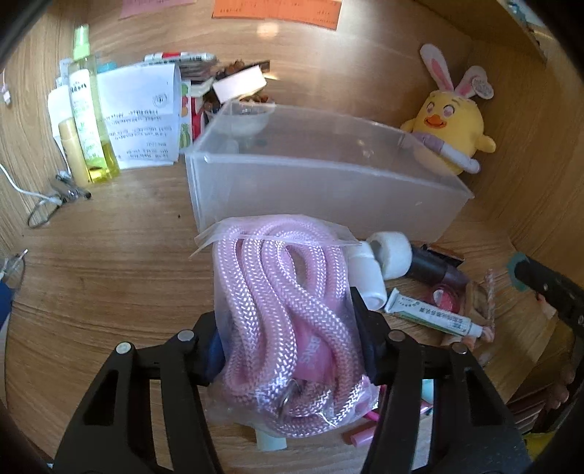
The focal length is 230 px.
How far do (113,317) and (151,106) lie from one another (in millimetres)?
222

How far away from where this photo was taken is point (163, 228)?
0.180 meters

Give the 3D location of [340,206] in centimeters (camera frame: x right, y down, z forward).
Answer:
(3.8, -2.4, 17.4)

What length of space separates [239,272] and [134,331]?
100 mm

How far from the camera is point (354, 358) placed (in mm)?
78

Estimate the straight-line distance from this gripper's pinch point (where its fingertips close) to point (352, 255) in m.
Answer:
0.057

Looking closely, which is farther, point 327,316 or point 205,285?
point 205,285

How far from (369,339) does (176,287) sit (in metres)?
0.132

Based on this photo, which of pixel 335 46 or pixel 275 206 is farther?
pixel 335 46

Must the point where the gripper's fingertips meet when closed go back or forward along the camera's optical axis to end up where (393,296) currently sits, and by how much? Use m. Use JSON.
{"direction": "forward", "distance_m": 0.030}

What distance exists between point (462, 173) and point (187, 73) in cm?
53.7

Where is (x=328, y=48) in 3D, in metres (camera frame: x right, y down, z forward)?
(0.063, -0.325, 0.282)

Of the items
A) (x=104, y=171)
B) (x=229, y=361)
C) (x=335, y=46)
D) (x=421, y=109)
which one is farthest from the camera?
(x=421, y=109)

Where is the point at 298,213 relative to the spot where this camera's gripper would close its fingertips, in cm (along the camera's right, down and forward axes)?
(0.5, -5.3, 4.6)

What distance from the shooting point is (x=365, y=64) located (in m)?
0.307

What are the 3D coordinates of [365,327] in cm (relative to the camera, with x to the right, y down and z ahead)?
(2.9, 3.6, 8.1)

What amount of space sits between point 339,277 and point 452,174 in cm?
19.7

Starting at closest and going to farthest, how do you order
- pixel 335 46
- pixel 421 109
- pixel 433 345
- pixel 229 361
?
1. pixel 229 361
2. pixel 433 345
3. pixel 335 46
4. pixel 421 109

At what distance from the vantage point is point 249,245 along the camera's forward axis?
10.1 centimetres

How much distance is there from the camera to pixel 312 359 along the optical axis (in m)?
0.078

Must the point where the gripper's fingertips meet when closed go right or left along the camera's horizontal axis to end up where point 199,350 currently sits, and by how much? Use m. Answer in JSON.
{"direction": "left", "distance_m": 0.033}

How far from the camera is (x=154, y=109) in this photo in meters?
0.192

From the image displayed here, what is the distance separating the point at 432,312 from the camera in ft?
0.445

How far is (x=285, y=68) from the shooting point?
0.998 feet

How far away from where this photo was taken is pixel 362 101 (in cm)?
36.5

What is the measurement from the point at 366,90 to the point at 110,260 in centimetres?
47.1

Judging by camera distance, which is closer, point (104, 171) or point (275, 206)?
point (275, 206)
